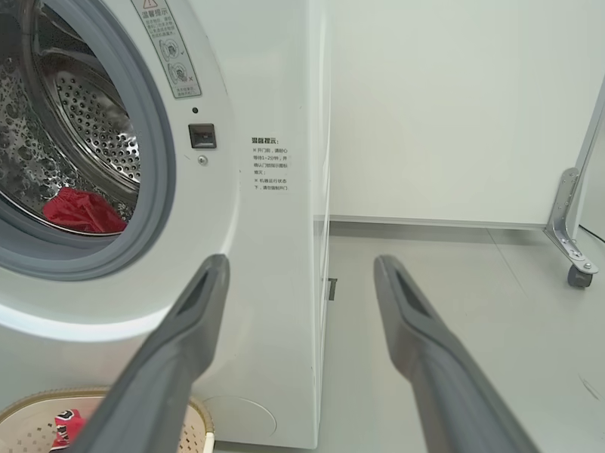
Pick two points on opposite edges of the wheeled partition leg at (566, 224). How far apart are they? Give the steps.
Physical span: about 23.7 cm
Endpoints: (559, 184), (578, 287)
Span in pixels = sqrt((578 - 559)^2 + (287 - 184)^2) = 105 px
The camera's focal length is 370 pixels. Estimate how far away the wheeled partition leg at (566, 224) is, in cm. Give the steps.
Depth = focal length * physical span / span in pixels = 370 * 23.7 / 105 = 83.5 cm
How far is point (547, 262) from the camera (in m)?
0.883
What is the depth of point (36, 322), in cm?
43.6
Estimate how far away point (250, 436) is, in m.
0.484
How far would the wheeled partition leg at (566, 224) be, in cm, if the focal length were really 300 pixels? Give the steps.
Depth = focal length * physical span / span in pixels = 300 * 23.7 / 105 = 67.7 cm
